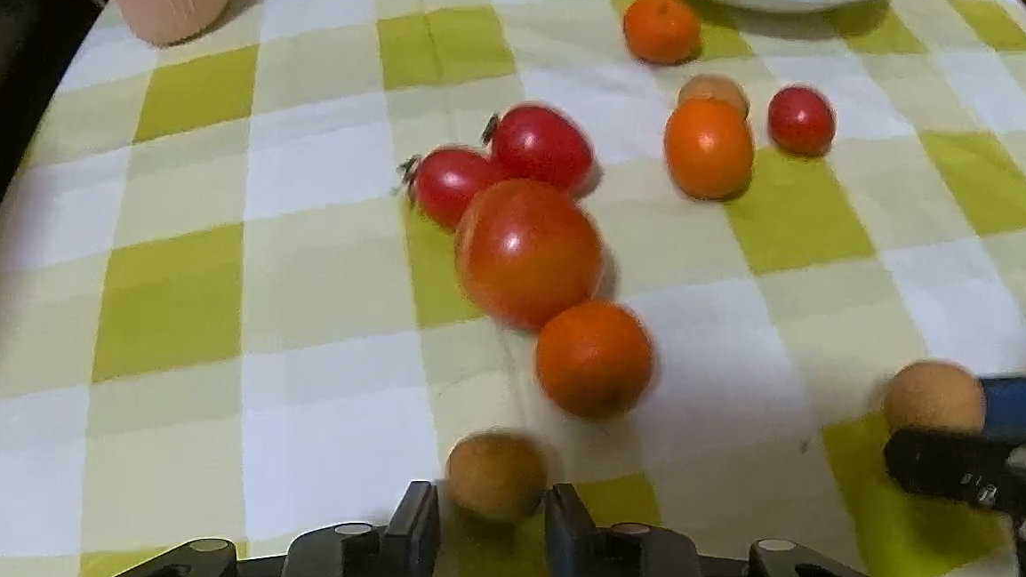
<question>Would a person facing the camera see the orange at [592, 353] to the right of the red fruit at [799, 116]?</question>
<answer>yes</answer>
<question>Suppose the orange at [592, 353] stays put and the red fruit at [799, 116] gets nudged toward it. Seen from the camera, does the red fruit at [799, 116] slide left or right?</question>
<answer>left</answer>
